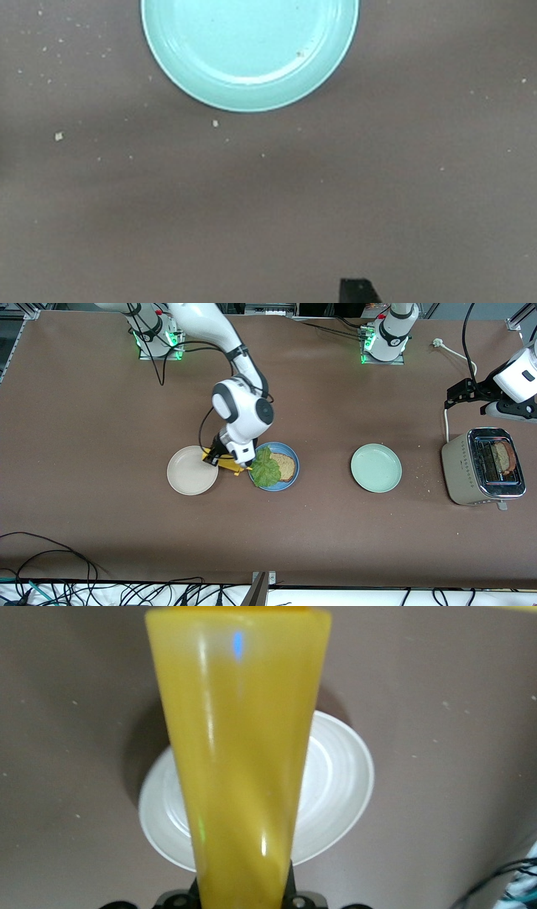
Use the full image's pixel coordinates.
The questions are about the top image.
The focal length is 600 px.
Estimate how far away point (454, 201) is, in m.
0.611
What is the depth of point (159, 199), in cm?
59.4
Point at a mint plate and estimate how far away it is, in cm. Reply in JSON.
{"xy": [250, 2], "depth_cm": 56.4}
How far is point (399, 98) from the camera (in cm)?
59.1
